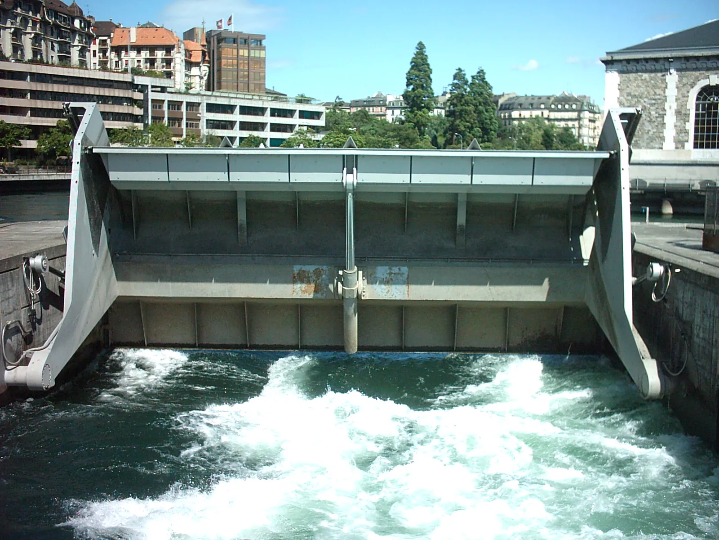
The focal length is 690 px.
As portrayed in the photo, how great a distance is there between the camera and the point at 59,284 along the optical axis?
1700 cm

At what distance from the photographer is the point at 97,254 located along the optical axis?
663 inches

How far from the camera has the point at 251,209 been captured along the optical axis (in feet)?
61.1

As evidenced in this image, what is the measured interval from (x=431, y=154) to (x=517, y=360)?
20.7ft

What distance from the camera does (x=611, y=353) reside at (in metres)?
18.4

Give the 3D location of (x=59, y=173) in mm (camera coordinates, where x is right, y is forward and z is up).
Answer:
(-32652, 74500, 10477)

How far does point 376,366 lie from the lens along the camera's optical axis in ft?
61.1

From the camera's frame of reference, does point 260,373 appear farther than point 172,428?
Yes

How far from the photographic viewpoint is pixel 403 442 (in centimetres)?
1387

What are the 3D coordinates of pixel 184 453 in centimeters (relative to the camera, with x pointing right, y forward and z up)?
(-339, 1329, -355)

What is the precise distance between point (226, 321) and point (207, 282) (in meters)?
1.59

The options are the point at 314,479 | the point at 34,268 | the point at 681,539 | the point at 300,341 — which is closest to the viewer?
the point at 681,539

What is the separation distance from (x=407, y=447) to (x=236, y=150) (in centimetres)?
784

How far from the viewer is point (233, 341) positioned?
62.3ft

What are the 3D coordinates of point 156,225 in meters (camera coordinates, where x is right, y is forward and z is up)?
(-5.59, 18.83, 1.22)

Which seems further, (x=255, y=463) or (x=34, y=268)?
(x=34, y=268)

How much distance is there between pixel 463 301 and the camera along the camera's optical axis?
1786 cm

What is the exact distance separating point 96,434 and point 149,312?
538cm

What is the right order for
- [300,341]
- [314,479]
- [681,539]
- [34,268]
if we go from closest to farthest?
[681,539] < [314,479] < [34,268] < [300,341]

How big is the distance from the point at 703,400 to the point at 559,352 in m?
5.69

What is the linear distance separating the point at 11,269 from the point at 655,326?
1424 cm

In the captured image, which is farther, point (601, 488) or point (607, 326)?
point (607, 326)

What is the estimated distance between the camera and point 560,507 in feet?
37.3
